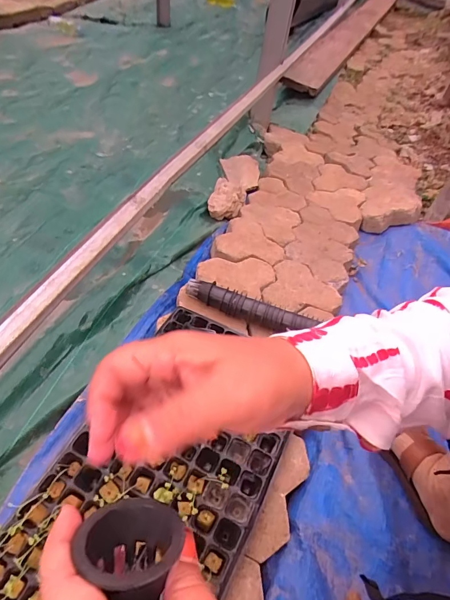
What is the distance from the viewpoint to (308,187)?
1163 mm

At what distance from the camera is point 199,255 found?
35.48 inches

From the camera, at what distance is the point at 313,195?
1.138 m

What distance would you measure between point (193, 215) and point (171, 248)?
156mm

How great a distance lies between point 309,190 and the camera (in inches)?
45.46

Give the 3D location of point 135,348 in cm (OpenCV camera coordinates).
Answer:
(-4.9, 2.6, 20.2)

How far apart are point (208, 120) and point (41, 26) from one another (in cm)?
151.3

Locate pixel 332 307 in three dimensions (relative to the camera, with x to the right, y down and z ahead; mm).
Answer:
(232, 17, 796)

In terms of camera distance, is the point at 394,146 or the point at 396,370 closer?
the point at 396,370

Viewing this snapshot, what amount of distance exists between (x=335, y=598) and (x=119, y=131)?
1.342 metres

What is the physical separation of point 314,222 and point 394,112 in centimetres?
101.3

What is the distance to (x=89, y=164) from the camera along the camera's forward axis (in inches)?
43.59

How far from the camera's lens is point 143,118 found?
1312mm

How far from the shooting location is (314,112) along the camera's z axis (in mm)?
1543

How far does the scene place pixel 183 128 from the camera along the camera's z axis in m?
1.282

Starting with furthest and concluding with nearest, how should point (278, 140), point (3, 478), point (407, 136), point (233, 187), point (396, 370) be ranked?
point (407, 136), point (278, 140), point (233, 187), point (3, 478), point (396, 370)

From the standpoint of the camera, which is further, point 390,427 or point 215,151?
point 215,151

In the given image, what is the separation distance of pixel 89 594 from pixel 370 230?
1.099m

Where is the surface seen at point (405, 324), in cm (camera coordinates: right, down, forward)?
(12.8, 1.7, 26.2)

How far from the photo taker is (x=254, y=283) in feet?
2.716

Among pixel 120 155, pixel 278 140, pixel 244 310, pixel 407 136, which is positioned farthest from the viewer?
pixel 407 136

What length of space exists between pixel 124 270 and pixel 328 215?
62.2cm

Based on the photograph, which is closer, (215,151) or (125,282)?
(125,282)
